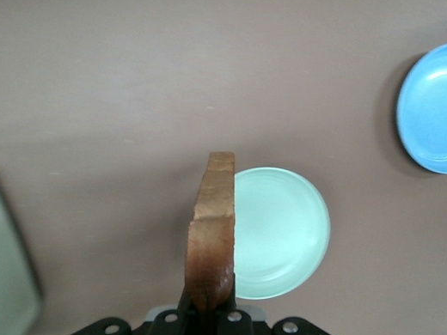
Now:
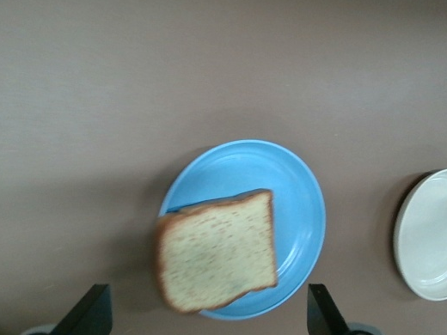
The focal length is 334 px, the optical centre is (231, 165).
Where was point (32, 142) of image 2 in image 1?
[316, 64]
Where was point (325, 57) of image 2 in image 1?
out of view
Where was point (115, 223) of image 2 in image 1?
[366, 114]
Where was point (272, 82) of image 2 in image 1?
out of view
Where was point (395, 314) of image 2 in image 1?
out of view
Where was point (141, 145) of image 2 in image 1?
[377, 58]
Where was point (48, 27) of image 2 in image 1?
out of view
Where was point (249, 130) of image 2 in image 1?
out of view
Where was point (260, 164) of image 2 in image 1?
out of view
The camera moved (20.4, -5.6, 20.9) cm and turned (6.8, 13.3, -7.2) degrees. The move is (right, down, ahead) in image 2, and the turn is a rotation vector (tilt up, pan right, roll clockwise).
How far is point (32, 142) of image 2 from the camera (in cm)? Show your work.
Same point in image 1: (316, 64)
Lens distortion: small
Without the rotation = (316, 64) rotated by (-6.8, -13.3, 7.2) degrees = (244, 115)
Shift in x = 244 - 32 = 212 px
Pixels from centre = 244 - 231 = 13 px
Depth = (focal length * move right - pixels from centre * move ahead) / shift = (334 * 20.4 - 13 * 20.9) / 212 = (6813.6 - 271.7) / 212 = 6541.9 / 212 = 30.9 cm
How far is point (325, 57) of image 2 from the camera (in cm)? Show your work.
Same point in image 1: out of view, so can't triangulate
Estimated depth ~ 41.8 cm
